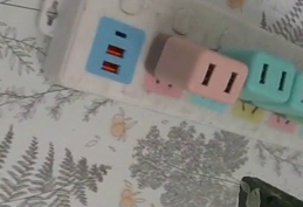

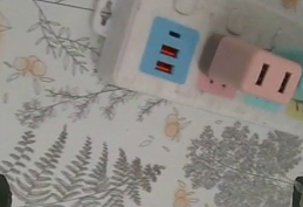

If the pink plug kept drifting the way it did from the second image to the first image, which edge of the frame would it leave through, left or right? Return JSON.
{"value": "left"}
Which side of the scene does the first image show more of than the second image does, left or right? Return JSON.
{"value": "right"}
